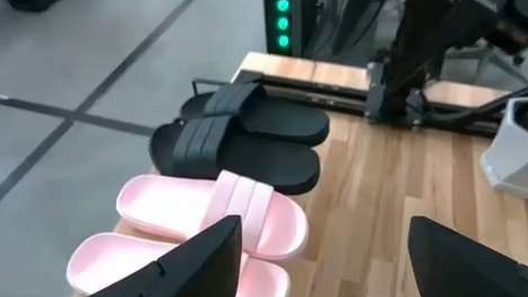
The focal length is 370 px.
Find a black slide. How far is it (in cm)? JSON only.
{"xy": [200, 147], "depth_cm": 50.3}
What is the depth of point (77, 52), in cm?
259.7
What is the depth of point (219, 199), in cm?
43.6
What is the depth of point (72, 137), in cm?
203.7
